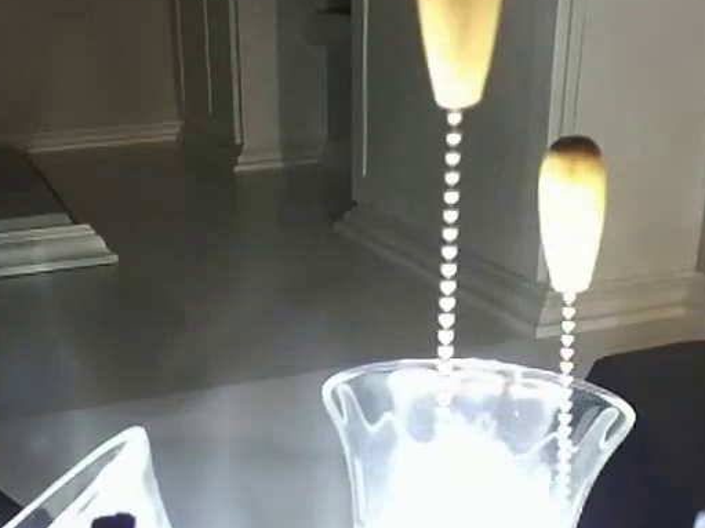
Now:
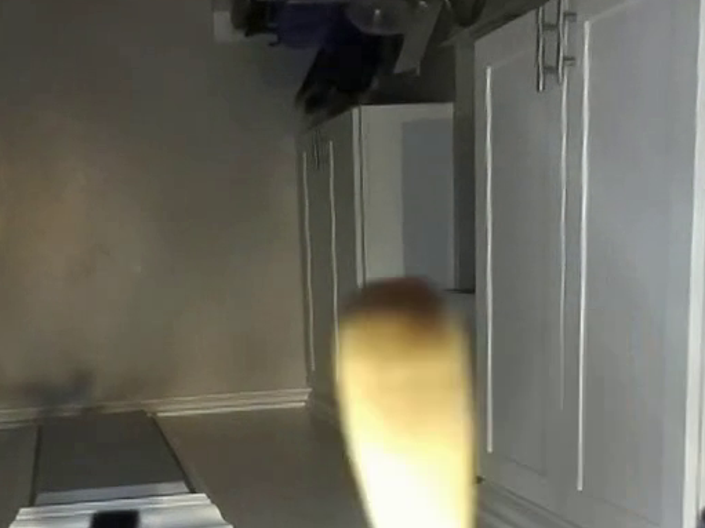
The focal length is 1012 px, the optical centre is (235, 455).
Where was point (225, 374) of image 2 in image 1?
[93, 106]
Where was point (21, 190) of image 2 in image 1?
out of view
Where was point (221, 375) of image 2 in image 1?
[89, 107]
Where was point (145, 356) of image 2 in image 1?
[7, 87]
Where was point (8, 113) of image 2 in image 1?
out of view
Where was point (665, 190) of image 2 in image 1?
out of view
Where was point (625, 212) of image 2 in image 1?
out of view
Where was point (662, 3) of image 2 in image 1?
out of view
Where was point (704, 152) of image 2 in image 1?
out of view
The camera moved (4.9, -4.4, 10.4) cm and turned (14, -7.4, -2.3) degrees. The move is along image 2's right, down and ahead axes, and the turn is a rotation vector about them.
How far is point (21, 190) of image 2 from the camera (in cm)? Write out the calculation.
Match in image 1: out of view, so can't triangulate
Depth by eye ~ 364.8 cm
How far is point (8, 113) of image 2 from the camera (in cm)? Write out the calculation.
Match in image 1: out of view, so can't triangulate
Depth by eye ~ 359.4 cm
